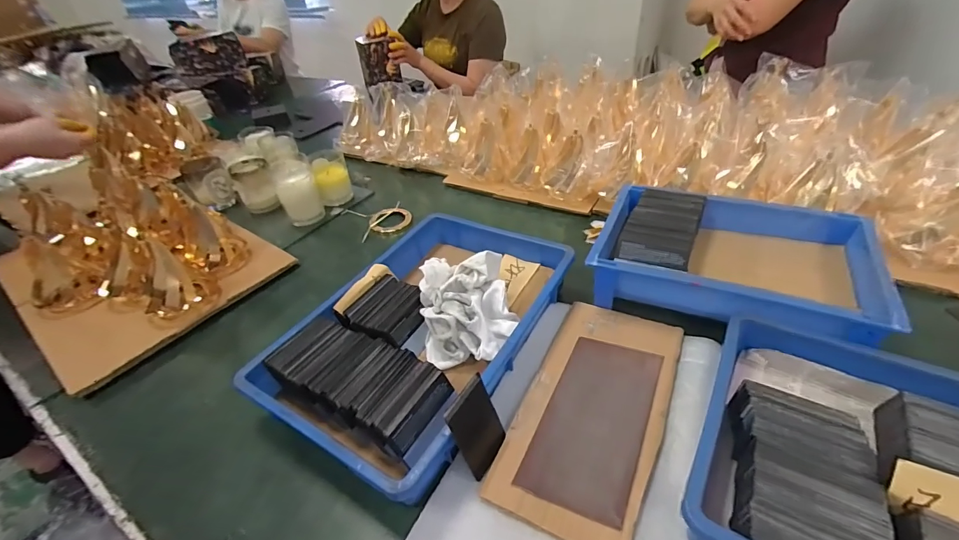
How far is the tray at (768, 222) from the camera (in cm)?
52.6
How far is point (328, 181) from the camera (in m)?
0.766
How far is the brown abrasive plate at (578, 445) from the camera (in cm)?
42.8
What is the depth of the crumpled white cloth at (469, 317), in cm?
49.6
